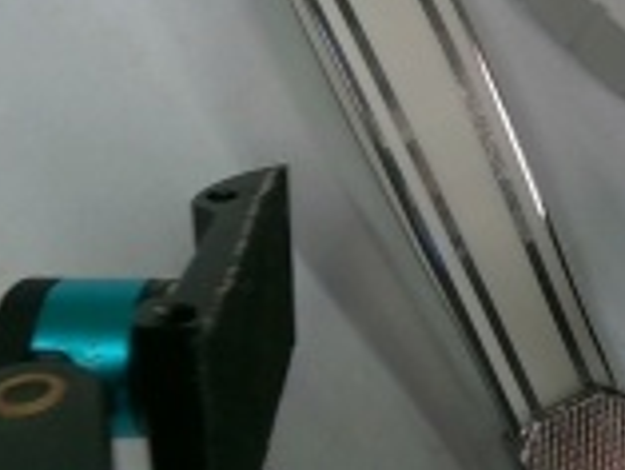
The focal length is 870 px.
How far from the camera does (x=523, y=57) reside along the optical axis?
118mm

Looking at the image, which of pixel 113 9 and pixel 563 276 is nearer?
pixel 563 276

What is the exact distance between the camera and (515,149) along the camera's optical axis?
0.10m

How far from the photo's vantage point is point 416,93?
100mm

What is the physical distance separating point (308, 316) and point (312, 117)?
0.03 metres

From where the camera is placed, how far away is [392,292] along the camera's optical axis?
11.5 cm

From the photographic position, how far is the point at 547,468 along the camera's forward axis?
102 mm

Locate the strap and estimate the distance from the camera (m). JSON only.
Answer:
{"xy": [431, 137], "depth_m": 0.101}

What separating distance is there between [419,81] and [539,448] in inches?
1.80

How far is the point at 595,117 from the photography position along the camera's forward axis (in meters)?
0.12

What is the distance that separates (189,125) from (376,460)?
0.05 meters

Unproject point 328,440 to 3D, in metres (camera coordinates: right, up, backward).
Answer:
(0.002, -0.026, -0.113)

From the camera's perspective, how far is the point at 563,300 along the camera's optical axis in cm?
10.2

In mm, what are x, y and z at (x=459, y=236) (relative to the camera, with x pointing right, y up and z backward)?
(18, 0, -102)

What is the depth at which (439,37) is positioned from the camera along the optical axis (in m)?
0.10

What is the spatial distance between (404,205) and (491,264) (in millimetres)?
13

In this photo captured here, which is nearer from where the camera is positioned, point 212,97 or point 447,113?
point 447,113
